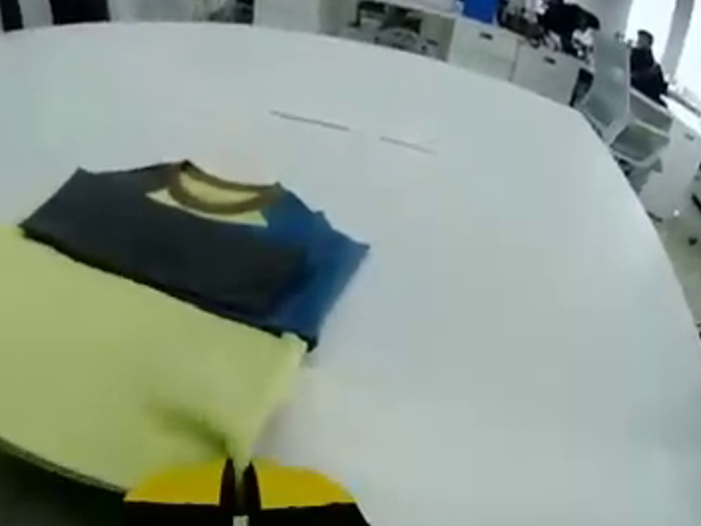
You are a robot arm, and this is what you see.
Behind the surface at x=30, y=521, at a greater camera distance, sits the surface at x=208, y=24, by 89.7 cm.
The distance from the camera to the surface at x=243, y=234 is 40.6 cm.
Taking depth into account, the surface at x=86, y=102 and the surface at x=226, y=224 are 46.8 cm apart.
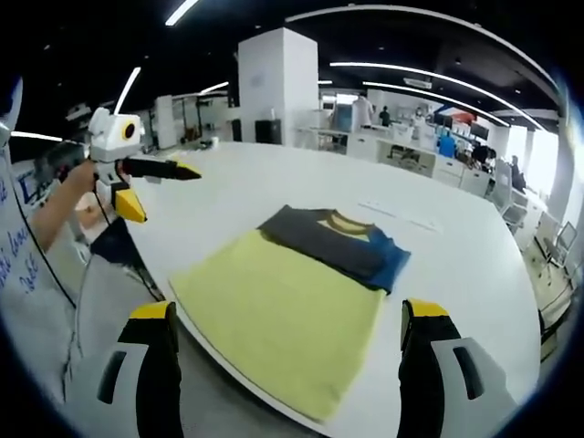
The distance from the camera to the surface at x=260, y=272 is 36.6 cm.
Taking depth into account, the surface at x=211, y=347 and the surface at x=260, y=272 are 17.5 cm apart.
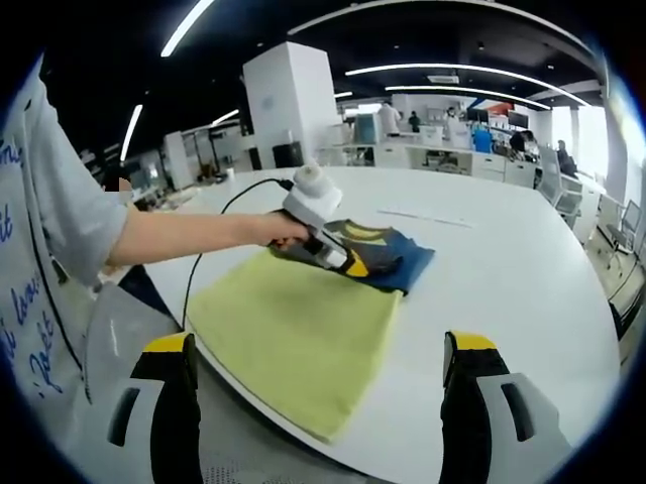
The distance from the camera to the surface at x=417, y=119 is 510.0 cm.
Taking depth into account, the surface at x=406, y=156 and the surface at x=369, y=354 are 243.7 cm apart.
